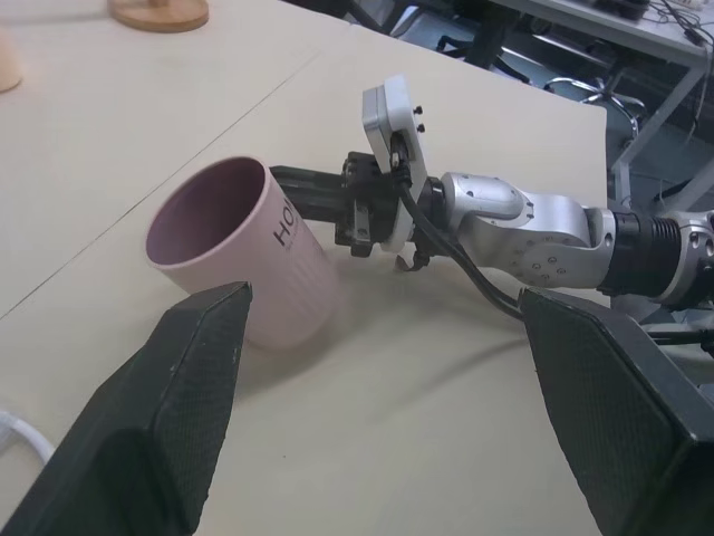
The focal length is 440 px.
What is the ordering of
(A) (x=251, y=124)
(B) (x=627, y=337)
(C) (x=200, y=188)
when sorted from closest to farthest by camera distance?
(B) (x=627, y=337), (C) (x=200, y=188), (A) (x=251, y=124)

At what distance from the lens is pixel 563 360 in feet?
0.269

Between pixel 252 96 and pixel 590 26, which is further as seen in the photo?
pixel 590 26

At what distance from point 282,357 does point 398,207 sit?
12.2 cm

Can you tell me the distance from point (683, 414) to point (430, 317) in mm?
259

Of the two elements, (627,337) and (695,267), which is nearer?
(627,337)

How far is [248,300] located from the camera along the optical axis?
3.91 inches

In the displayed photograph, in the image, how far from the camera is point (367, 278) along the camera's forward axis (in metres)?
0.332

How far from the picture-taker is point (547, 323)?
9.0cm

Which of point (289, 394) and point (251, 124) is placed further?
point (251, 124)

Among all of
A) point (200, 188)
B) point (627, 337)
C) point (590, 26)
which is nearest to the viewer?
point (627, 337)

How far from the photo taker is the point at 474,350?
30.4cm

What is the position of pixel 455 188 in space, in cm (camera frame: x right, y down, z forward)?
(6.4, -5.3, 28.4)

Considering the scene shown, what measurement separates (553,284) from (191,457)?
29.9 centimetres

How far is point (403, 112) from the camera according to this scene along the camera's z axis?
0.768 feet

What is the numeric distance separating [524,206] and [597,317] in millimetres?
233

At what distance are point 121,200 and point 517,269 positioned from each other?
31.9 centimetres

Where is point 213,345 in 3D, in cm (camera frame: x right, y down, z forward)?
(-2.5, 1.3, 7.5)

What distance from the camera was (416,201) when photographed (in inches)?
10.94

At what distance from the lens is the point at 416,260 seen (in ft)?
1.066

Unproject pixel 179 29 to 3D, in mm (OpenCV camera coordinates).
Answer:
(-241, -325, 587)

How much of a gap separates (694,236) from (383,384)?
22.5 cm

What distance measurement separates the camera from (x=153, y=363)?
0.065 meters
